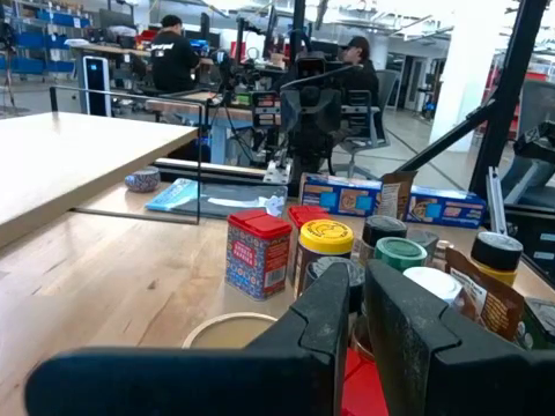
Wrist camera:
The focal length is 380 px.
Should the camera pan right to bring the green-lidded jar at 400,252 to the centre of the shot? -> yes
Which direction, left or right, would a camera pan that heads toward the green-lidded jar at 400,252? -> right
